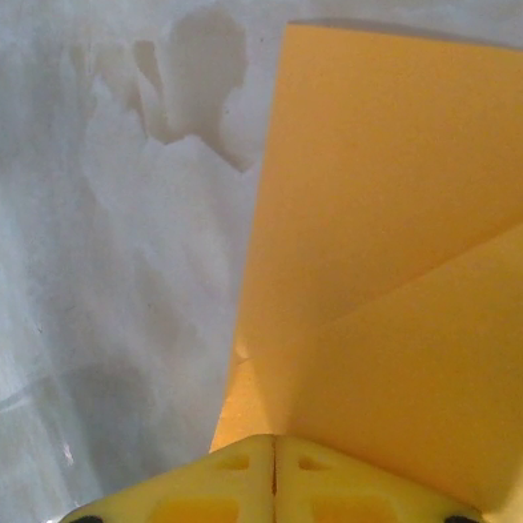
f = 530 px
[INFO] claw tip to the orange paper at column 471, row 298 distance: 4.8 centimeters
